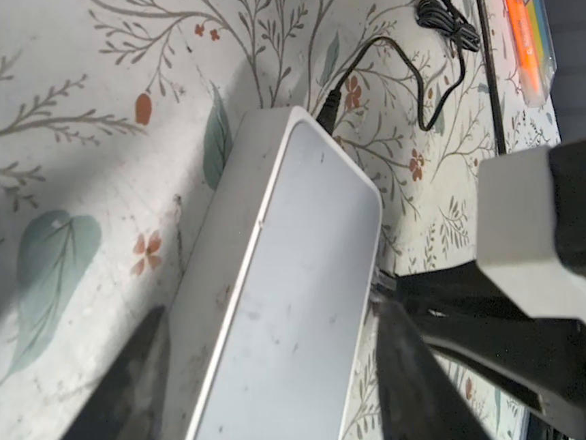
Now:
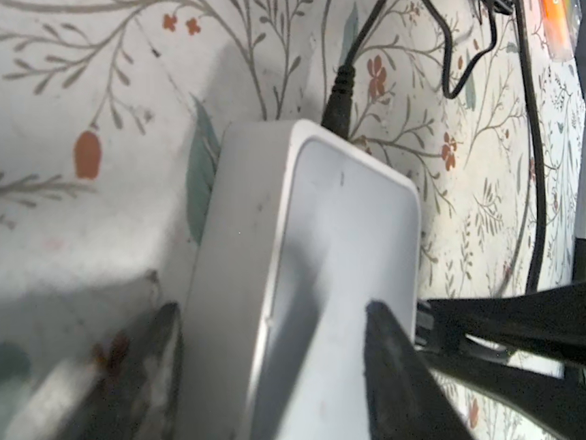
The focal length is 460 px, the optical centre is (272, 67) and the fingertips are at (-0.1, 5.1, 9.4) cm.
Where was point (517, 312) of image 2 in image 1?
[452, 279]
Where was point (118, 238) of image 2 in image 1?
[158, 168]
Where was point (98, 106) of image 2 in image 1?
[151, 79]
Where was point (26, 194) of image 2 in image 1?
[107, 125]
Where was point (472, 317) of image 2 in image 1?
[426, 285]
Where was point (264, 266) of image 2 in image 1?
[262, 190]
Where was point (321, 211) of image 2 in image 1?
[304, 174]
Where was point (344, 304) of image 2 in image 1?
[313, 245]
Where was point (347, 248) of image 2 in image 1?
[319, 209]
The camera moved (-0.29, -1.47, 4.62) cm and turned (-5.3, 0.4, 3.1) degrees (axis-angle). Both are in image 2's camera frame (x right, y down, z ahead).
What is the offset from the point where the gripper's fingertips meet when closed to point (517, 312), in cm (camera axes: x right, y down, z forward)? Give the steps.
In image 1: (452, 279)
Lens distortion: small
Corrected for the turn = (452, 279) rotated by (5.3, -0.4, -3.1) degrees = (452, 220)
Shift in y = 220 - 312 = -92 px
Pixels from centre = 220 - 67 = 153 px
Depth = (focal length * move down - pixels from centre * move ahead) / shift = (460 * (-1.47) - 153 * 4.62) / (-92) = (-676.2 - 706.86) / (-92) = -1383.06 / (-92) = 15.0 cm
Right of the camera ≈ 8.0 cm
Down from the camera ≈ 7.5 cm
Offset = (right, down, depth) - fingertips = (8.0, 7.5, 15.0) - (-0.1, 5.1, 9.4) = (8.1, 2.4, 5.6) cm
If I closed now, would that point be between the fingertips? no
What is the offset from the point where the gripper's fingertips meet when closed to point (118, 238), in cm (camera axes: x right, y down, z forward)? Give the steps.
In image 1: (158, 168)
Lens distortion: small
Corrected for the turn = (158, 168) rotated by (5.3, -0.4, -3.1) degrees = (161, 130)
Shift in y = 130 - 238 = -108 px
Pixels from centre = 130 - 67 = 63 px
Depth = (focal length * move down - pixels from centre * move ahead) / shift = (460 * (-1.47) - 63 * 4.62) / (-108) = (-676.2 - 291.06) / (-108) = -967.26 / (-108) = 9.0 cm
Right of the camera ≈ -3.0 cm
Down from the camera ≈ 3.1 cm
Offset = (right, down, depth) - fingertips = (-3.0, 3.1, 9.0) - (-0.1, 5.1, 9.4) = (-2.9, -2.0, -0.4) cm
If I closed now, would that point be between the fingertips? no
